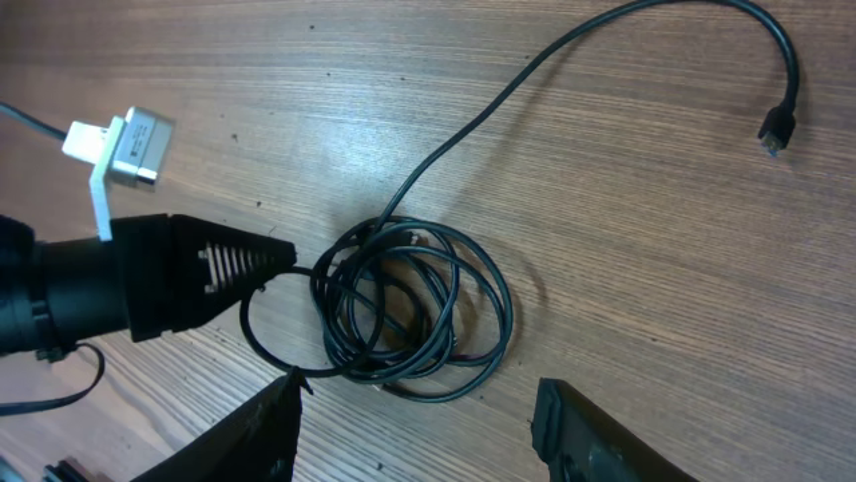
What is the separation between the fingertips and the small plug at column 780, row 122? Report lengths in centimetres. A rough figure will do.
28
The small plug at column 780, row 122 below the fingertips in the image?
no
